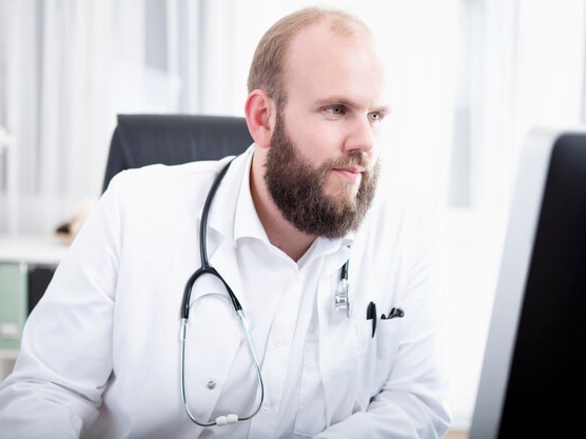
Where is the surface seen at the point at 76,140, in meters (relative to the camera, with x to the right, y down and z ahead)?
(-0.80, -0.29, 2.75)

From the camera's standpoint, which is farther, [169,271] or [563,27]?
[563,27]

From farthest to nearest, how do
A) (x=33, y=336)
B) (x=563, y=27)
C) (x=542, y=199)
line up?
(x=563, y=27), (x=33, y=336), (x=542, y=199)

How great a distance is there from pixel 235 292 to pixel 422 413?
1.28 ft

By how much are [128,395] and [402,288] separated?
54 centimetres

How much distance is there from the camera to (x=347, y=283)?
4.36 feet

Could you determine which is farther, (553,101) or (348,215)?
(553,101)

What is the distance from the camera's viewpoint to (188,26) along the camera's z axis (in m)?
2.73

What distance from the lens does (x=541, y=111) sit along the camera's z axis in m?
2.72

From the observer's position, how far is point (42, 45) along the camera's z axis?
8.98 ft

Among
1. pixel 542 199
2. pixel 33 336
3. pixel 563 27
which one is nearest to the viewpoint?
pixel 542 199

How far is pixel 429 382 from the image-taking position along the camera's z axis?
1.35m

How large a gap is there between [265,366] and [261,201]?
1.09 feet

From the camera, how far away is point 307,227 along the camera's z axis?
1348mm

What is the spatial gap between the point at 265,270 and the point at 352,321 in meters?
0.18

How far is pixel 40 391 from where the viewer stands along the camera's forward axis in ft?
3.97

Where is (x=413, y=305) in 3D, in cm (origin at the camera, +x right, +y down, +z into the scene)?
(23, 16, 141)

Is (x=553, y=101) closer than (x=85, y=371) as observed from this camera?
No

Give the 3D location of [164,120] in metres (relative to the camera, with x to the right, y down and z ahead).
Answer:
(-0.27, -0.21, 1.59)

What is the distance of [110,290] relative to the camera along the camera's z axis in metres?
1.31

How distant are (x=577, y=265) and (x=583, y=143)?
3.8 inches

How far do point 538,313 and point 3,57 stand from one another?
8.44 feet

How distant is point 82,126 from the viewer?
275 centimetres
